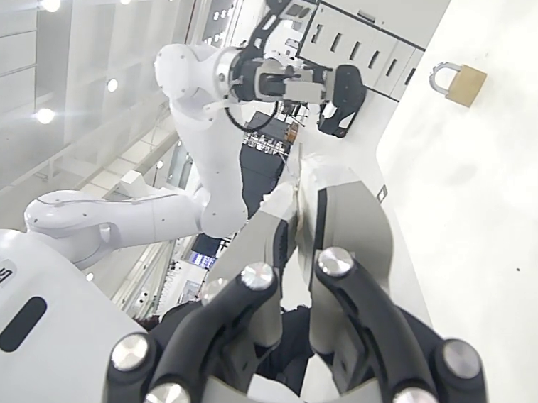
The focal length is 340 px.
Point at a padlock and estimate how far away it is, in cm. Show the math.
Location: (466, 84)
Edges: (448, 98), (462, 65)
Size in pixels = √((462 − 448)² + (98 − 65)²) = 36 px
True size ≈ 4.2 cm
Depth = focal length × true size ÷ size in pixels = 340 × 4.2 ÷ 36 = 39.7 cm
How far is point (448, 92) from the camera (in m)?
0.429
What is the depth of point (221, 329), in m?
0.073
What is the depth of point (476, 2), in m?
0.500
